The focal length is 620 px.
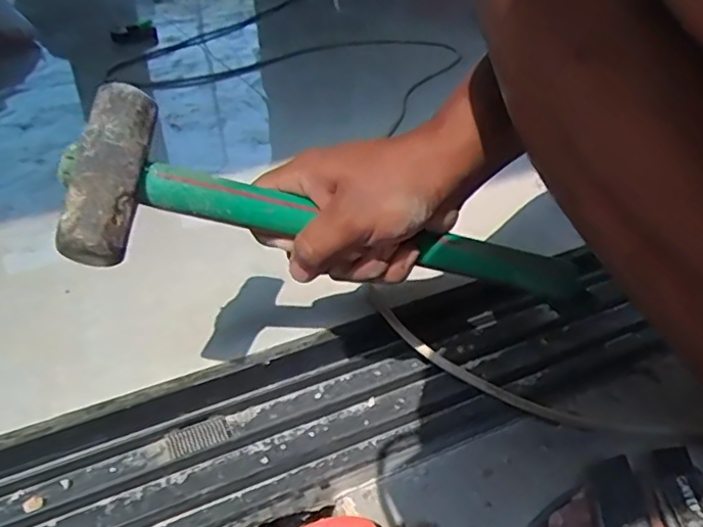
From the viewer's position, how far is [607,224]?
0.926 feet

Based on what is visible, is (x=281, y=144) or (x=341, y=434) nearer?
(x=341, y=434)

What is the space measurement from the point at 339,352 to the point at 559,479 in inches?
7.50

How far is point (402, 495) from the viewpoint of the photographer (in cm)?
42.4

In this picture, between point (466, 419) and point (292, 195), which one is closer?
point (292, 195)

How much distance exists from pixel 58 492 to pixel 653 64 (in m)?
0.43

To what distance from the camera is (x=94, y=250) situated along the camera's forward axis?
0.31 meters

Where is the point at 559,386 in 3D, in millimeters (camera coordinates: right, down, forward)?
(166, 98, 492)

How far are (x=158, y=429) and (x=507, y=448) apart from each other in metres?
0.26

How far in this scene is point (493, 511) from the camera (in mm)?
411

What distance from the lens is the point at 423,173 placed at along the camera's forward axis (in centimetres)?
34.0

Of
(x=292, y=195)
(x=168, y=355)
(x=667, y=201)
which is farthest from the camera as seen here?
(x=168, y=355)

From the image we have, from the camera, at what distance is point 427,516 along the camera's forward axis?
41.1 centimetres

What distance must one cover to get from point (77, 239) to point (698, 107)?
0.895 feet

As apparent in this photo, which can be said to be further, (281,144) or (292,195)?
(281,144)

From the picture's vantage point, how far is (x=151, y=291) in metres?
0.54

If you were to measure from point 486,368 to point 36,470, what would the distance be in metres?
0.34

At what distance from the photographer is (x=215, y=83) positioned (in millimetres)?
1143

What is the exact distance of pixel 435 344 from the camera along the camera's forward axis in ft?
1.74

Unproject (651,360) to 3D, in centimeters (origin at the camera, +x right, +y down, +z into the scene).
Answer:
(25.0, 8.0, 51.5)

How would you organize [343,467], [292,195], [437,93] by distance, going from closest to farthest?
[292,195]
[343,467]
[437,93]

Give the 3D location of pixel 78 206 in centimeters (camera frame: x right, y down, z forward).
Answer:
(-13.6, -2.8, 30.8)

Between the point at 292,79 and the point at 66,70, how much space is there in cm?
52.3
